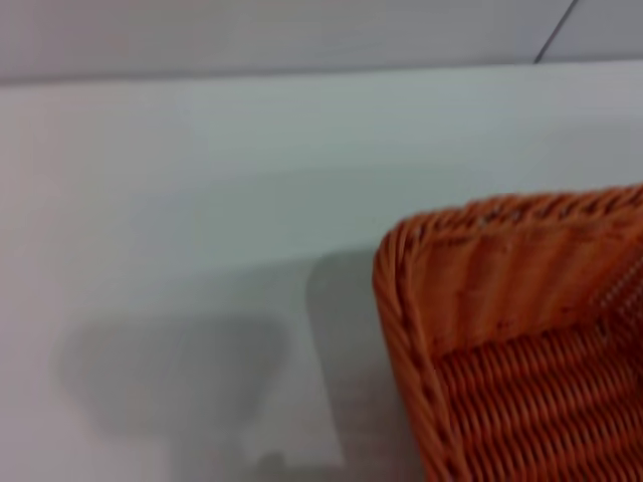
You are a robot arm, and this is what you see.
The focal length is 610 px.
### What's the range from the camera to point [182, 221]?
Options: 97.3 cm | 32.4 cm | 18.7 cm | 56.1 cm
32.4 cm

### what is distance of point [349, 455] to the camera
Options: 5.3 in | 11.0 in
11.0 in

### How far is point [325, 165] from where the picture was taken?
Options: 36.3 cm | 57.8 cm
36.3 cm

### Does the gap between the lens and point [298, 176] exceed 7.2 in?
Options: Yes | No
Yes

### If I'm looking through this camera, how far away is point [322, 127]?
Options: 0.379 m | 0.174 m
0.379 m

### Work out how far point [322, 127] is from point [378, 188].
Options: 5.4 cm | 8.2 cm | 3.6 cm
5.4 cm

